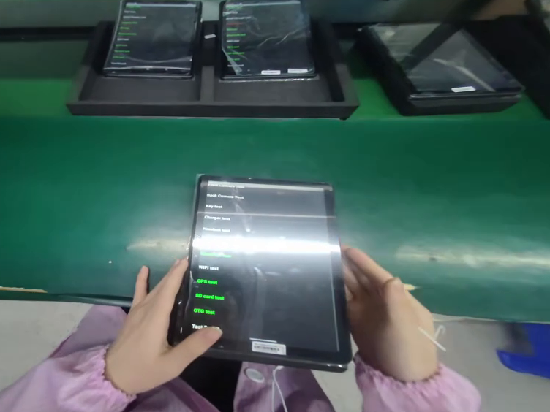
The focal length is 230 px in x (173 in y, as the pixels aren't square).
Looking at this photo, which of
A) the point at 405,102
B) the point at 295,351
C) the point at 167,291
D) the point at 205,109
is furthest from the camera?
the point at 405,102

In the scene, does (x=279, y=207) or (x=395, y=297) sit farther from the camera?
(x=279, y=207)

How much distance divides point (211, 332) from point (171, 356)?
0.044 m

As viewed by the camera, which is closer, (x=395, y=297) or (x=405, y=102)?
(x=395, y=297)

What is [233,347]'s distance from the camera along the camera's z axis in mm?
220

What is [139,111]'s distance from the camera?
30.1 centimetres

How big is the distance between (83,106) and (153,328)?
1.313ft

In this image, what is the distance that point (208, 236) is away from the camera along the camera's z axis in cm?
25.2

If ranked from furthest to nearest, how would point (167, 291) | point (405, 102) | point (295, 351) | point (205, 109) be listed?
point (405, 102) → point (205, 109) → point (295, 351) → point (167, 291)

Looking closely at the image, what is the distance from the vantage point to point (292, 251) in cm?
27.6

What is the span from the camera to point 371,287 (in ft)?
0.949

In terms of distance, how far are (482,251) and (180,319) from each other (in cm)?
36.7

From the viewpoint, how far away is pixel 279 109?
378mm

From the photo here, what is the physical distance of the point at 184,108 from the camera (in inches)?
12.78

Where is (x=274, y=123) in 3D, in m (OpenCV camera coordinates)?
(-0.004, -0.162, 0.368)

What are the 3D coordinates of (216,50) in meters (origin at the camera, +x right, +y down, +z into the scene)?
(-0.098, -0.363, 0.402)

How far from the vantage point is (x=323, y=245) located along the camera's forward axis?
29.2 cm

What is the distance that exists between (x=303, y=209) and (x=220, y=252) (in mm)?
117

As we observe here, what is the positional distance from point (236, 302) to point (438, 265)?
24.9cm

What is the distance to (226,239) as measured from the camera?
0.844 feet

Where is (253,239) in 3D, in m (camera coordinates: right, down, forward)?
(-0.024, 0.049, 0.268)

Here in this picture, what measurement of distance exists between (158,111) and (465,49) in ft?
1.698
